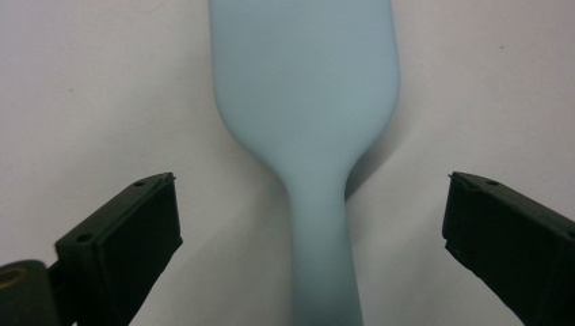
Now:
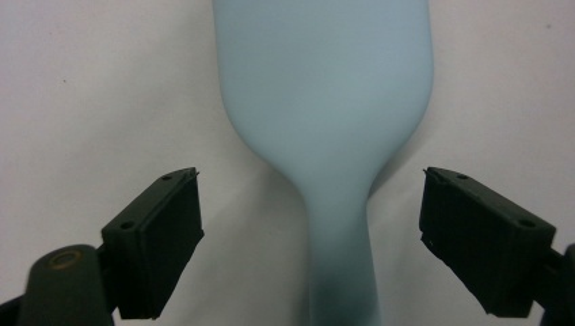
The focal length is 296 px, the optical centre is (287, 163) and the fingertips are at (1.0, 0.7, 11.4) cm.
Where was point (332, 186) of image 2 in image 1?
[313, 177]
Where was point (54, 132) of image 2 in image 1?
[57, 137]
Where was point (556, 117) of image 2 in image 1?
[515, 123]
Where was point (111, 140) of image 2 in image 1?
[111, 146]
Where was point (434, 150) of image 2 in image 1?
[408, 151]
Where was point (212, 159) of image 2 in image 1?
[206, 164]
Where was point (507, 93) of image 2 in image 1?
[471, 102]
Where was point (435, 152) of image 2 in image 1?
[410, 154]
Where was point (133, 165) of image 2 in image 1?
[130, 170]
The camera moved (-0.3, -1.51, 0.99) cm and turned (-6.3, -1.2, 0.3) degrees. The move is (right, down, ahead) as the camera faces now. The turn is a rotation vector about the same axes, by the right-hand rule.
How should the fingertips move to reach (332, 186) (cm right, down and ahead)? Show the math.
Same point in image 1: (313, 177)
Lens distortion: small
With the camera's turn undone = (313, 177) rotated by (6.3, 1.2, -0.3) degrees = (319, 144)
Parallax in y = 144 - 186 = -42 px
Pixels from centre = 144 - 163 = -19 px
Depth = (focal length * move down - pixels from centre * move ahead) / parallax = (296 * (-1.51) - (-19) * 0.99) / (-42) = (-446.96 - (-18.81)) / (-42) = -428.15 / (-42) = 10.2 cm
Right of the camera = (x - centre x) * depth / focal length = (332 - 287) * 10.2 / 296 = 1.6 cm
Down from the camera = (y - centre y) * depth / focal length = (186 - 163) * 10.2 / 296 = 0.8 cm
Offset = (right, down, depth) - fingertips = (1.6, 0.8, 10.2) - (1.0, 0.7, 11.4) = (0.6, 0.1, -1.2) cm
Between the fingers? yes
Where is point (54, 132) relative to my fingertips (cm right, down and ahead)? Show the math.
Same point in image 1: (57, 137)
Lens distortion: small
With the camera's turn undone = (57, 137) rotated by (6.3, 1.2, -0.3) degrees = (63, 106)
Parallax in y = 106 - 132 = -26 px
Pixels from centre = 106 - 163 = -57 px
Depth = (focal length * move down - pixels from centre * move ahead) / parallax = (296 * (-1.51) - (-57) * 0.99) / (-26) = (-446.96 - (-56.43)) / (-26) = -390.53 / (-26) = 15.0 cm
Right of the camera: about -12.0 cm
Down from the camera: about -1.6 cm
Offset = (right, down, depth) - fingertips = (-12.0, -1.6, 15.0) - (1.0, 0.7, 11.4) = (-13.0, -2.3, 3.6) cm
Between the fingers? no
